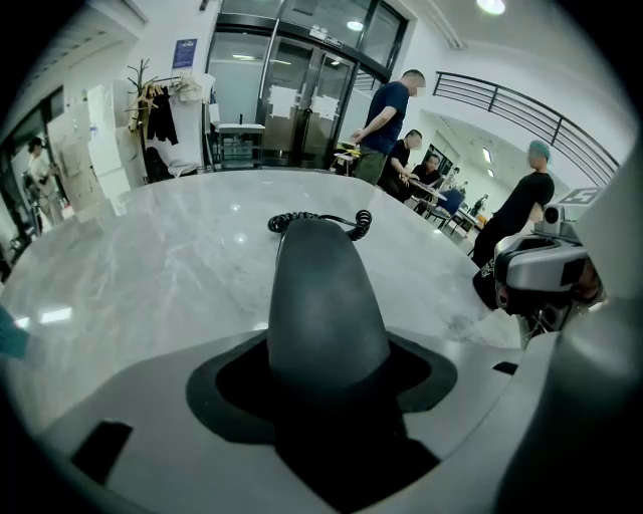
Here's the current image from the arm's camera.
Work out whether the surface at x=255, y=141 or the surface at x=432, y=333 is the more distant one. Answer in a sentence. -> I'd go with the surface at x=255, y=141.
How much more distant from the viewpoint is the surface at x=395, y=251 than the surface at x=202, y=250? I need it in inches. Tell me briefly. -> Approximately 3.3 in.
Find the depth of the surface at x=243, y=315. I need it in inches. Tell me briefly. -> Depth: 4.1 in.
